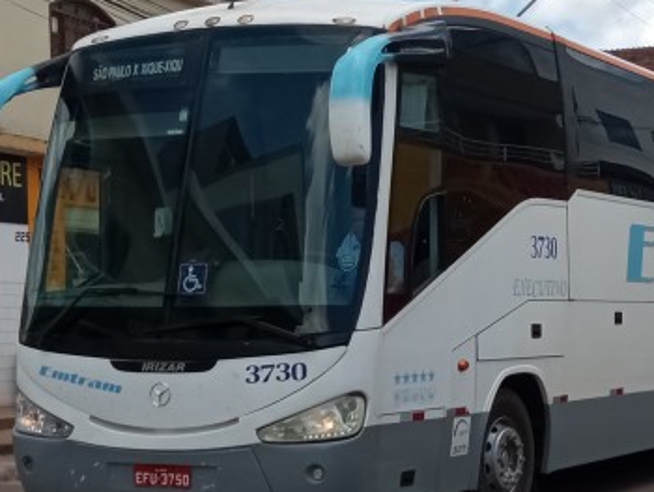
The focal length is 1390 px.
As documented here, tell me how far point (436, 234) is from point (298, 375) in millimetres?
1581

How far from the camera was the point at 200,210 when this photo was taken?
880 cm

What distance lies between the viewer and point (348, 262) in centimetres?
856

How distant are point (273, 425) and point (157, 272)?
1244 millimetres

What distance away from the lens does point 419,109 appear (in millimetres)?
9302

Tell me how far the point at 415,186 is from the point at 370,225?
2.19ft

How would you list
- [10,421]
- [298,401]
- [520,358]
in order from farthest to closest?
[10,421], [520,358], [298,401]

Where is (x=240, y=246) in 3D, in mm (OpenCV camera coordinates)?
(-535, 1, 8648)

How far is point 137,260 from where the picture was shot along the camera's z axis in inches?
352

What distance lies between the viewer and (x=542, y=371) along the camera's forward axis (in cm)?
1069

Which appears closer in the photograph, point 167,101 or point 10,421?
point 167,101

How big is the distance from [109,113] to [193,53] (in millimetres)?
726

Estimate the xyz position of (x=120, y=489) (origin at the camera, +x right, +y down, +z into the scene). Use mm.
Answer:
(-1298, 1530, 8795)

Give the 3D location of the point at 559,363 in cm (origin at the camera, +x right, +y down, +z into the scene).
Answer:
(185, 94, 1096)

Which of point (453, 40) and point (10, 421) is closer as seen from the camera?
point (453, 40)

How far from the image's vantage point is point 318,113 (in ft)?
28.6

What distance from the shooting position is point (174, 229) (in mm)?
8837

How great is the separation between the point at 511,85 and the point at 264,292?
305 centimetres

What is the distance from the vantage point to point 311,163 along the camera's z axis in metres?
8.66

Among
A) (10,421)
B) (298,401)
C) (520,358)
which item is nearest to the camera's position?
(298,401)

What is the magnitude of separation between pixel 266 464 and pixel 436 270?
186cm

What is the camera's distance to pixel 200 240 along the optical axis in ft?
28.7
